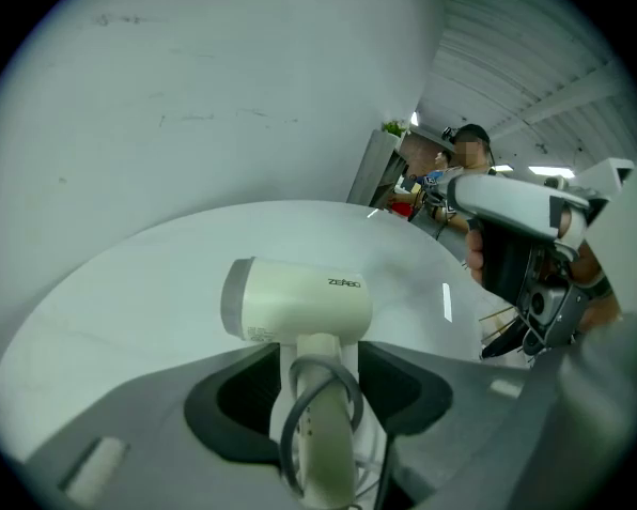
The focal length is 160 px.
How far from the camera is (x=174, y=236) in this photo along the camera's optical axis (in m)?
0.189

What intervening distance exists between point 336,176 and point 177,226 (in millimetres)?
591

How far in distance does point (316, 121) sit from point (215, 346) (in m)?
0.524

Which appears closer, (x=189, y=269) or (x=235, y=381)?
(x=235, y=381)

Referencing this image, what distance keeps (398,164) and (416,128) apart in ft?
13.118

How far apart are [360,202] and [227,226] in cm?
77.3

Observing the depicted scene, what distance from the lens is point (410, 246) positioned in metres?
0.399

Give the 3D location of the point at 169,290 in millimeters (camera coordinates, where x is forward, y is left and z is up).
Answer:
(139, 166, -38)

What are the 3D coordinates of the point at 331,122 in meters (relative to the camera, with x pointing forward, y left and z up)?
(0.421, -0.042, 0.409)

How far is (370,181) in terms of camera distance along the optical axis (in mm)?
792

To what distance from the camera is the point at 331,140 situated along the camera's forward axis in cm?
47.5

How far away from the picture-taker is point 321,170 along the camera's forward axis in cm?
52.7

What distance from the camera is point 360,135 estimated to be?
604 mm

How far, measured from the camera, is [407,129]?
0.676m

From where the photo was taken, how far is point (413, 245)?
408mm

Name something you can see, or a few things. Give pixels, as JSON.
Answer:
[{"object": "hair dryer", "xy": [300, 302]}]

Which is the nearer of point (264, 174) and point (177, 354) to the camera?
point (177, 354)

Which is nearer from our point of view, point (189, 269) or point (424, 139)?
point (189, 269)
